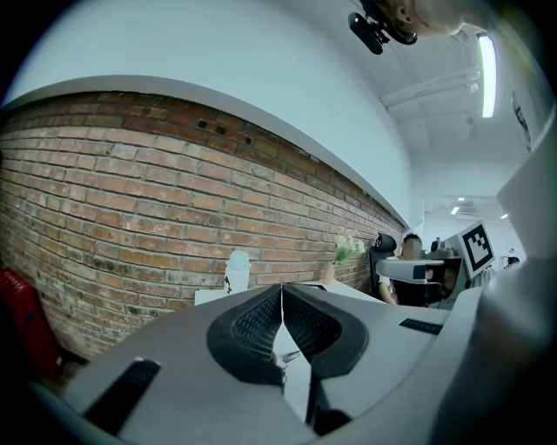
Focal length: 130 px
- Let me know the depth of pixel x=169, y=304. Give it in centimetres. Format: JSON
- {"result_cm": 36.7}
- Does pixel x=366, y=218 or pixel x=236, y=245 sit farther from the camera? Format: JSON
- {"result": "pixel x=366, y=218"}
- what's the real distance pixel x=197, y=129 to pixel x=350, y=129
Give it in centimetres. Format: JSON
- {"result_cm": 75.9}
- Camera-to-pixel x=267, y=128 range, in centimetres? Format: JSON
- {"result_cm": 46.7}
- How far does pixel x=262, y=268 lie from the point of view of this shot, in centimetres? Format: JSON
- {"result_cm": 55.9}
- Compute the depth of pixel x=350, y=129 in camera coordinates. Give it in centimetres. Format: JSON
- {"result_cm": 59.8}
